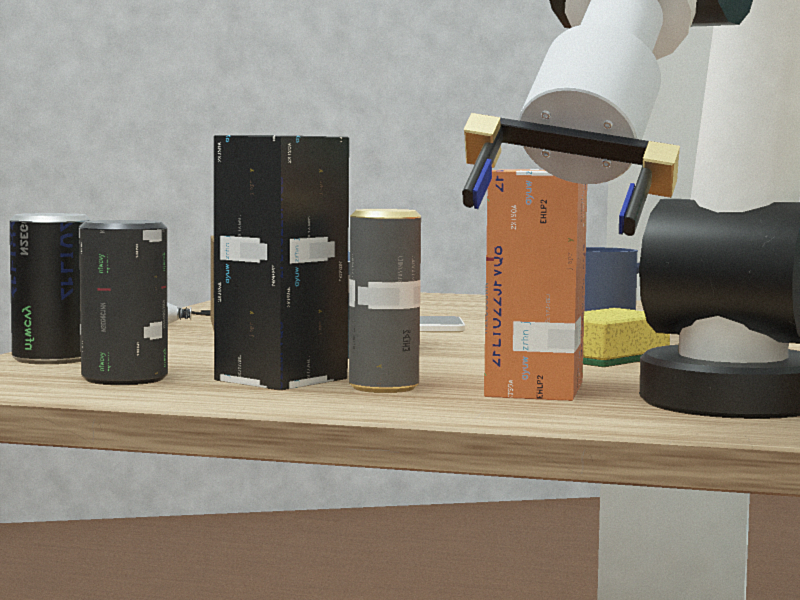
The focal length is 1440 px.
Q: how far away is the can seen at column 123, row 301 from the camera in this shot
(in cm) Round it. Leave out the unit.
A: 108
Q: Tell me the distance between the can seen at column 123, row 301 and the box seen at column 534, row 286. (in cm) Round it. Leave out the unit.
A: 31
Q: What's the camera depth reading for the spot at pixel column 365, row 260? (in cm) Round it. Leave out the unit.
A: 106
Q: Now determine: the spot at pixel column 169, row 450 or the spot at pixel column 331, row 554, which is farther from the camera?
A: spot at pixel column 331, row 554
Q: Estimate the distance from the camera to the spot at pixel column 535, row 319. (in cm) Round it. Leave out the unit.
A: 104
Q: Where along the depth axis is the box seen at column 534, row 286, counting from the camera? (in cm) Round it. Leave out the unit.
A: 104
